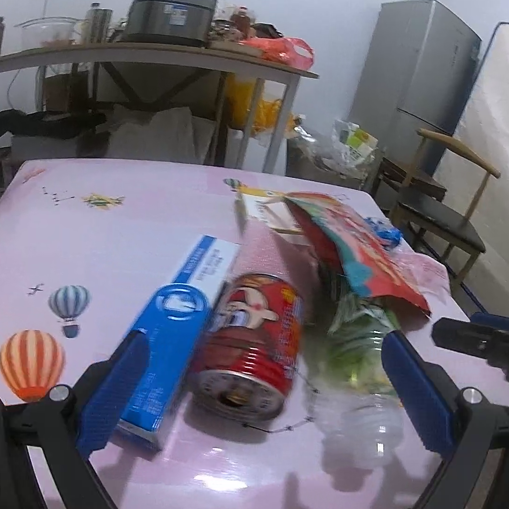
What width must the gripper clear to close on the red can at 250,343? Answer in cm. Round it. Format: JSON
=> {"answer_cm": 6}
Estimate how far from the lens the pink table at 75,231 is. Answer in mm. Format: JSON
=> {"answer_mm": 294}
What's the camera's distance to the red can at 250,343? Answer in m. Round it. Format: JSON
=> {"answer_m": 0.16}
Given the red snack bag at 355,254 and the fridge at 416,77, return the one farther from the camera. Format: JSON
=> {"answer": "fridge"}
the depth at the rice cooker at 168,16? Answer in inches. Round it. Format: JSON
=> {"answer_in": 22}
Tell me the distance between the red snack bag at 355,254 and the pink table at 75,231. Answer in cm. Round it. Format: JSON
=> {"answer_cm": 31}
